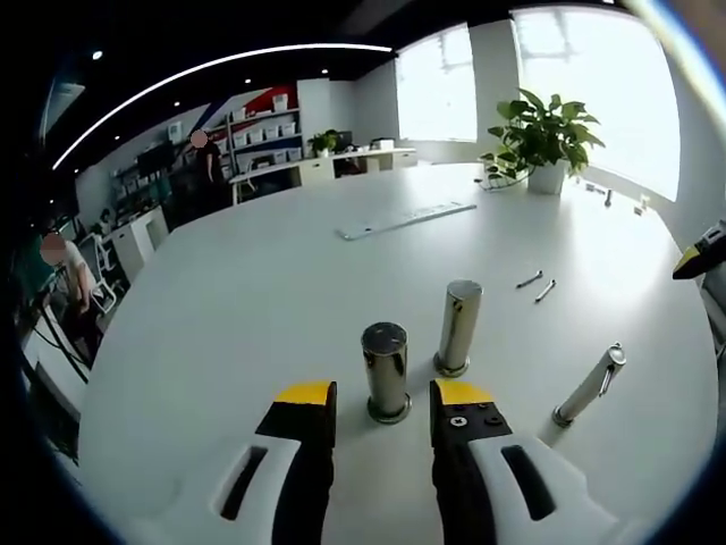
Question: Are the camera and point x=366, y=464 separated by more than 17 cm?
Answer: No

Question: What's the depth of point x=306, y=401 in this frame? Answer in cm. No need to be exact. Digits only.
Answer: 8

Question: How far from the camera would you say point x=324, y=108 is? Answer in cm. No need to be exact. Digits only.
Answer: 415

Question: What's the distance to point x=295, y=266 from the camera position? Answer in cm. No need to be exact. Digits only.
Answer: 30

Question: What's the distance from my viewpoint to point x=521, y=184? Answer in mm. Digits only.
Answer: 718

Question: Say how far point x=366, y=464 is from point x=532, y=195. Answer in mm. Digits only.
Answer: 753

